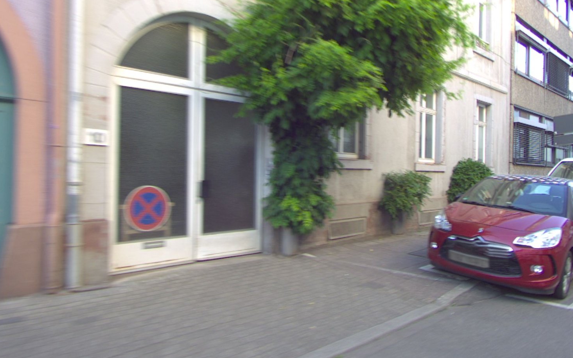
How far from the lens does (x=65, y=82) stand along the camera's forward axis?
170 inches

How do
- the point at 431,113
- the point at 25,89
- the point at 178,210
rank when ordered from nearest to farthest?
1. the point at 25,89
2. the point at 178,210
3. the point at 431,113

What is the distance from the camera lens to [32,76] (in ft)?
13.5

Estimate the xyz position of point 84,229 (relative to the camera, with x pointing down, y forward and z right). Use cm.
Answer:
(56, 446, -234)

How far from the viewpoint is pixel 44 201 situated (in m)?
4.22

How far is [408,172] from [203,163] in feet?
15.0

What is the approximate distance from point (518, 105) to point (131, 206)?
1362cm

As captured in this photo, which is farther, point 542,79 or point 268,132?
point 542,79

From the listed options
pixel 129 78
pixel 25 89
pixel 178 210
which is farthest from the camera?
pixel 178 210

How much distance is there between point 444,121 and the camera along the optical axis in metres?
10.2

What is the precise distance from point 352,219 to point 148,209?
4.05m

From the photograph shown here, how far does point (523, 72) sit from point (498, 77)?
89.0 inches

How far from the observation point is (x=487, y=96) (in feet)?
39.0

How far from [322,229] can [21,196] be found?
15.4 feet

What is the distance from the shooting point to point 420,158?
9635 mm

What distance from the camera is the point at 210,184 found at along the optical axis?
5.77 meters

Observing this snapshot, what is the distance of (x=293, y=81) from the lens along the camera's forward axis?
490 centimetres

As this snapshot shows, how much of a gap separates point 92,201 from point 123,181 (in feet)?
1.74

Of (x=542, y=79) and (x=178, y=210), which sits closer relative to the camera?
(x=178, y=210)

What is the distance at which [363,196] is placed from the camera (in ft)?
26.0

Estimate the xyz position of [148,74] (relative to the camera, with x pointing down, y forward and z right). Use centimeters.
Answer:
(-136, 523, -187)

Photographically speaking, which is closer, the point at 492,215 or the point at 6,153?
the point at 6,153

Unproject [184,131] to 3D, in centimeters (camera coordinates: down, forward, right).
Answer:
(-65, 555, -147)
